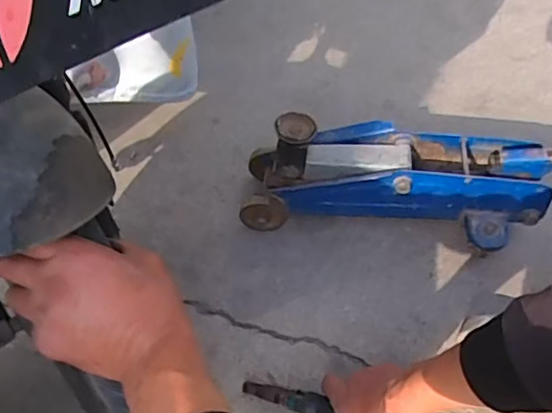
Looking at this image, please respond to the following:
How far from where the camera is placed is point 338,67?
1.076 m

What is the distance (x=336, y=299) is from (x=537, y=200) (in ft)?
0.959

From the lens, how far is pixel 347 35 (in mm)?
1114

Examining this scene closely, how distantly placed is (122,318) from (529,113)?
837 millimetres

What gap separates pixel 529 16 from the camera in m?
1.171

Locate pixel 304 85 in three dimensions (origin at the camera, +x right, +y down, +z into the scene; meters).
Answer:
(0.051, -0.218, 1.042)

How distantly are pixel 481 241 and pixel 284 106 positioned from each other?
0.425m

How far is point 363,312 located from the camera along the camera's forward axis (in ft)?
2.480

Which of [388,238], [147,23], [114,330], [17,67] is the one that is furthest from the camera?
[388,238]

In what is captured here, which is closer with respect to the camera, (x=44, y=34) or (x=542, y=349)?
(x=44, y=34)

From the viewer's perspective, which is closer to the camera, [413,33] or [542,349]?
[542,349]

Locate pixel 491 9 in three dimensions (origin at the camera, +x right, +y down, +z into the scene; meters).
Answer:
(0.450, -0.411, 1.213)

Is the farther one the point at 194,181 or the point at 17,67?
the point at 194,181

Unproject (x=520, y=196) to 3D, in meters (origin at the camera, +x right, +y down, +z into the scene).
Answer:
(0.318, -0.013, 0.752)

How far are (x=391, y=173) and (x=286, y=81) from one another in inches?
14.83

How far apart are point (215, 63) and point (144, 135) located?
0.185 meters

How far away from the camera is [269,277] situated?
78.9 centimetres

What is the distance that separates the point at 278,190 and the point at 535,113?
49.9 cm

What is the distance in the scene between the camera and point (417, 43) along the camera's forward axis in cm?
113.7

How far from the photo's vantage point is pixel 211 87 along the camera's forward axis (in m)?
1.015

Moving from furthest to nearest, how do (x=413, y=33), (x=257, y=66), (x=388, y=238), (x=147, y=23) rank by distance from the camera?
(x=413, y=33), (x=257, y=66), (x=388, y=238), (x=147, y=23)

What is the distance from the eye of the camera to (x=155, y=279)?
39.7cm

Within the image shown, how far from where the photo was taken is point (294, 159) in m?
0.777
